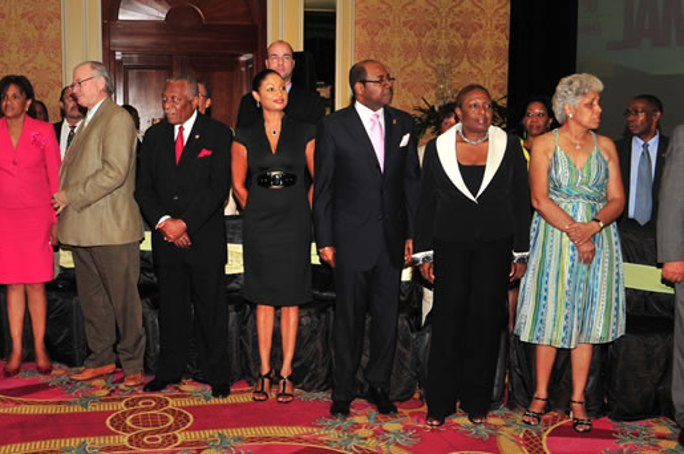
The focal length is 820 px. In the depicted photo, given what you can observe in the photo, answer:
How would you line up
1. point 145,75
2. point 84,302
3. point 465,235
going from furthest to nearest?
point 145,75 > point 84,302 > point 465,235

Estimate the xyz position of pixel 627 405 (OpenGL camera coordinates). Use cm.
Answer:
(135, -85, -403)

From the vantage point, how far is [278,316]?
431 centimetres

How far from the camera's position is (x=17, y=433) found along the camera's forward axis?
3618 mm

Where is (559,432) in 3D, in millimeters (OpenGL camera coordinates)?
(994, -942, -3849)

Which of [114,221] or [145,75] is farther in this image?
[145,75]

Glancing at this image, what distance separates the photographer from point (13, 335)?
442 centimetres

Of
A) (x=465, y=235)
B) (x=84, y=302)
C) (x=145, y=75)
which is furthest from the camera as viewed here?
(x=145, y=75)

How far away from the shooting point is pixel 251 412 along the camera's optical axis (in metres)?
3.98

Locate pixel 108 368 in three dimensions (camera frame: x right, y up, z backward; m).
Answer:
(-1.30, -0.78, -4.47)

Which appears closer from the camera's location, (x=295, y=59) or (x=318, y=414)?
(x=318, y=414)

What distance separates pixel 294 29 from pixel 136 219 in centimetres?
517

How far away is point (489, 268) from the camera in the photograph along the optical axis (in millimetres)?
3780

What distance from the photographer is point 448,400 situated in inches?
153

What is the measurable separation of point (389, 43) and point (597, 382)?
20.1ft

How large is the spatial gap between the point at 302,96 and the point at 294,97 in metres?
0.05

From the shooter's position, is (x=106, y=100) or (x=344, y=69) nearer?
(x=106, y=100)

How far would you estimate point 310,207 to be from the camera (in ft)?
13.5

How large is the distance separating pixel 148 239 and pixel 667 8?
5474mm

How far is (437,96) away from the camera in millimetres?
9642

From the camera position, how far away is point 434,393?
152 inches

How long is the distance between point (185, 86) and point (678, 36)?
542 centimetres

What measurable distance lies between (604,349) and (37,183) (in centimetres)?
300
